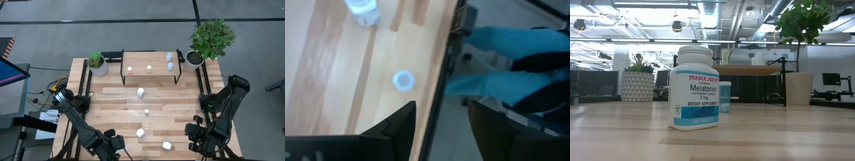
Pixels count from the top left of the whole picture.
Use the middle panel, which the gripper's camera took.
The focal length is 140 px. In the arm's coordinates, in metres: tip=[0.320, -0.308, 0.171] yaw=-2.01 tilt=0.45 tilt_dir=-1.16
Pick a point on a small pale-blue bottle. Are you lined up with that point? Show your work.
Small pale-blue bottle: at (403, 80)
Spot straight below the gripper: (407, 90)
Error right in the image ≈ -0.008 m
Error up in the image ≈ 0.019 m
Image right, in the arm's axes = (cos(yaw), sin(yaw)) = (cos(-2.01), sin(-2.01)) = (-0.425, -0.905)
Image up, in the arm's axes = (-sin(yaw), cos(yaw)) = (0.905, -0.425)
Move = error right × image right + error up × image up = -0.008 × (-0.425, -0.905) + 0.019 × (0.905, -0.425) = (0.021, -0.001) m
Goal = tip + move = (0.320, -0.308) + (0.021, -0.001) = (0.341, -0.309) m
Distance to move = √(0.021² + (-0.001)²) = 0.021 m
Lined up (within 0.02 m)? 0.021 ≥ 0.02, so no
